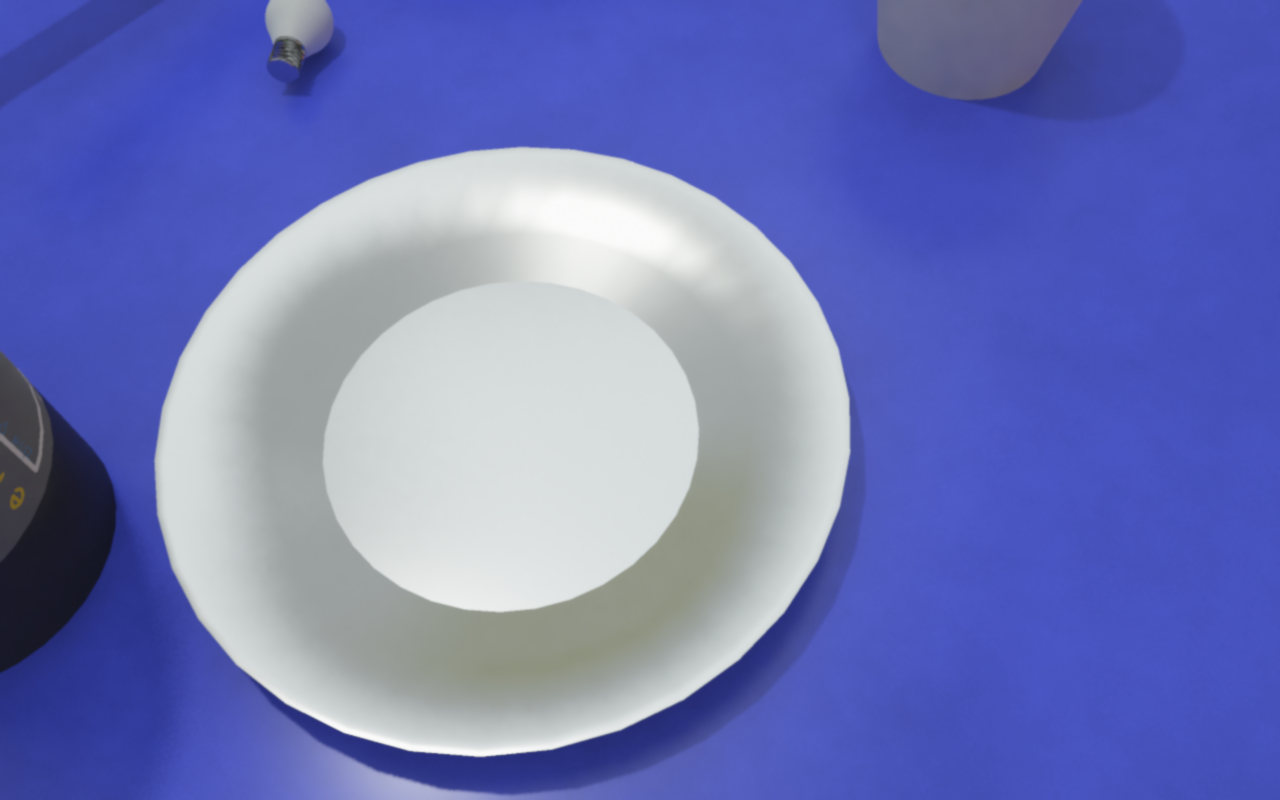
Measured from the camera, the bulb at pixel (296, 34) is 40.7cm away.
Of pixel (1057, 25) and pixel (683, 587), the camera is farther from pixel (1057, 25).
The Euclidean distance from the bulb at pixel (296, 34) to the plate at pixel (502, 451) measures 18.7cm.
In the real scene, pixel (334, 302) and pixel (1205, 253) are separated by 28.8cm, point to point.
The distance from the camera to the plate at pixel (502, 451) is 33.2cm.
The distance from the camera to pixel (631, 314) is 35.7cm.
